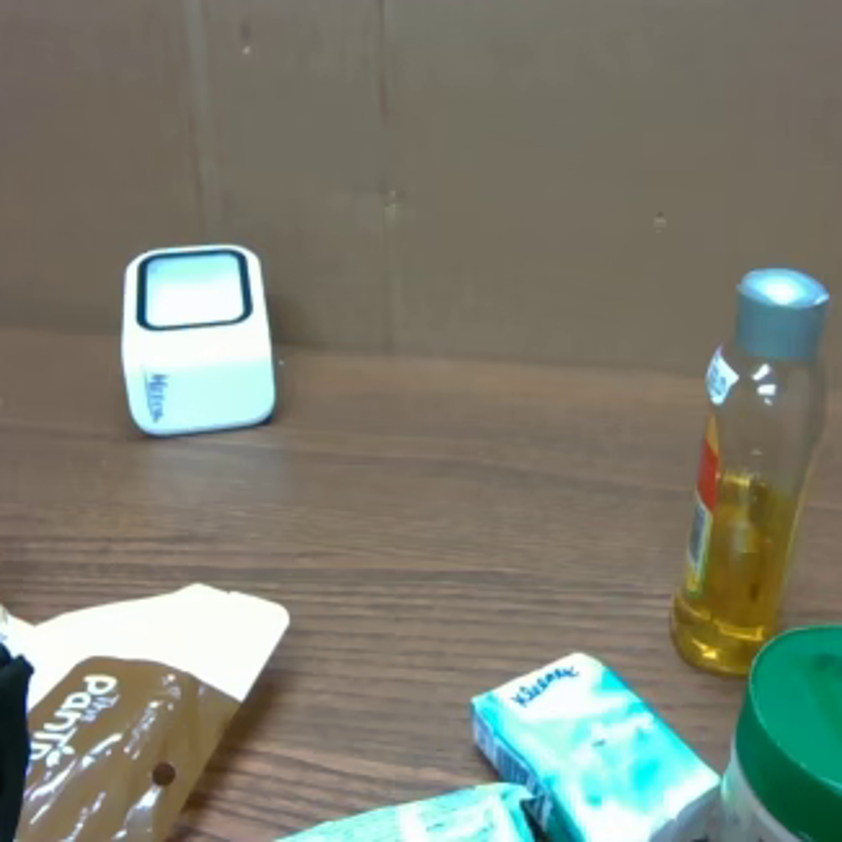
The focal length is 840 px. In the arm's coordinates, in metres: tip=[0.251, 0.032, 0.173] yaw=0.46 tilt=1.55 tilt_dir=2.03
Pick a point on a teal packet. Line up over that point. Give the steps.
Teal packet: pixel (572, 737)
Going straight down, the gripper lands: below the picture
Gap right in the picture ~ 0.034 m
Gap up in the picture ~ 0.133 m
Picture right, in the arm's axes = (cos(yaw), sin(yaw)) = (cos(0.46), sin(0.46)) = (0.896, 0.444)
Picture up, in the arm's axes = (-sin(yaw), cos(yaw)) = (-0.444, 0.896)
Move = gap right * picture right + gap up * picture up = 0.034 * (0.896, 0.444) + 0.133 * (-0.444, 0.896) = (-0.029, 0.134) m
New position = tip + move = (0.251, 0.032) + (-0.029, 0.134) = (0.222, 0.166) m
Length of the move = sqrt((-0.029)**2 + 0.134**2) = 0.137 m
Lined up before moving (within 0.02 m)? 0.137 >= 0.02, so no
